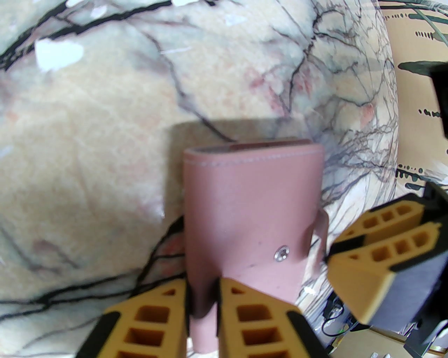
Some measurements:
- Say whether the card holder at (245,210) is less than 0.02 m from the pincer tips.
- Nope
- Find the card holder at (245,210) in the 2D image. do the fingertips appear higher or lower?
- Lower
